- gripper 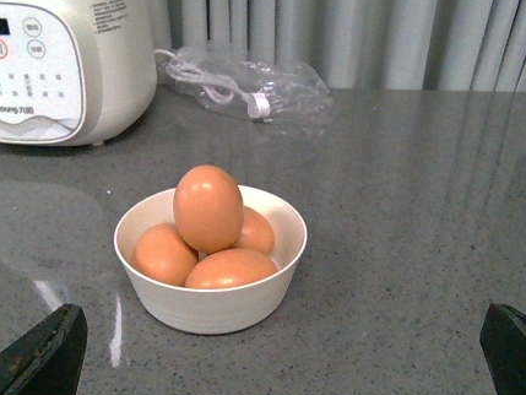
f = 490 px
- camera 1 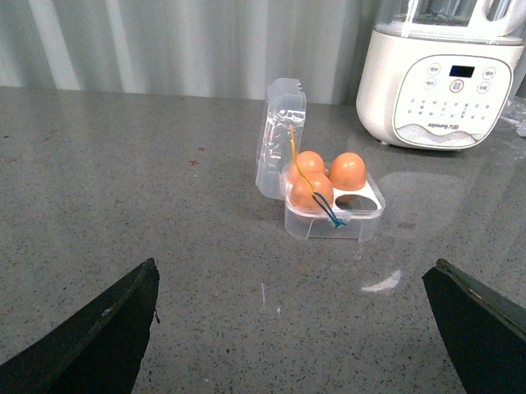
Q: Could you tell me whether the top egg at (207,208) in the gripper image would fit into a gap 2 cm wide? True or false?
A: False.
